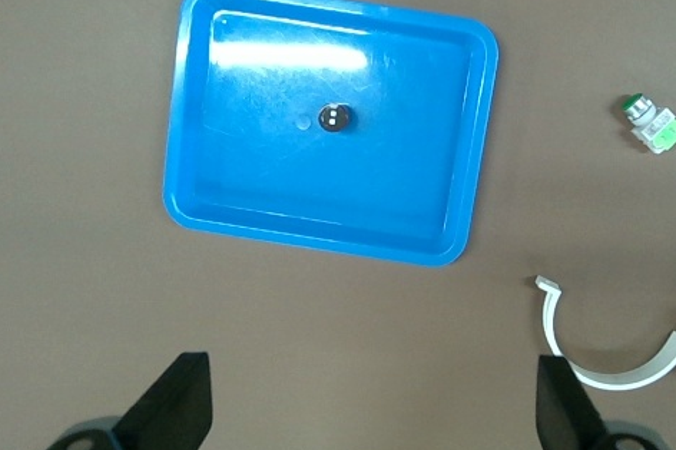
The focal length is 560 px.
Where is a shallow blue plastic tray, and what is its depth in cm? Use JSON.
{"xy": [383, 188], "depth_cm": 61.9}
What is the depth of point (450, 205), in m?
0.611
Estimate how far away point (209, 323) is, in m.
0.644
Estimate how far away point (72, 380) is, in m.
0.656
